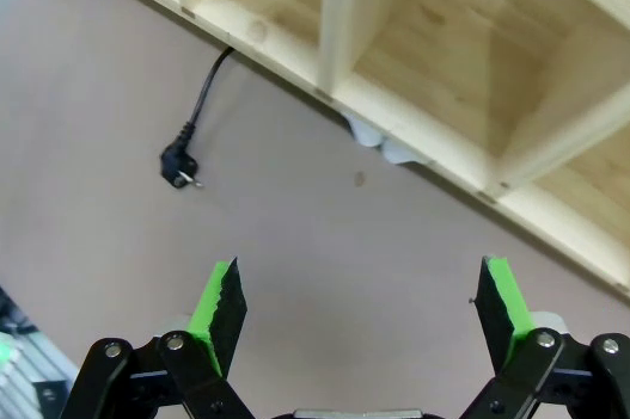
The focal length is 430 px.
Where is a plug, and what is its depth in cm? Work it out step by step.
Position in the image: (179, 168)
Edges: (175, 137), (182, 188)
Span in the image = sqrt((182 - 175)^2 + (188 - 137)^2) = 51 px
Physical span: about 5.5 cm
Depth = focal length * physical span / span in the image = 430 * 5.5 / 51 = 46.4 cm
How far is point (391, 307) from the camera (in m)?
0.42
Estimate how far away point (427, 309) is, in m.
0.43
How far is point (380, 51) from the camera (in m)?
0.44
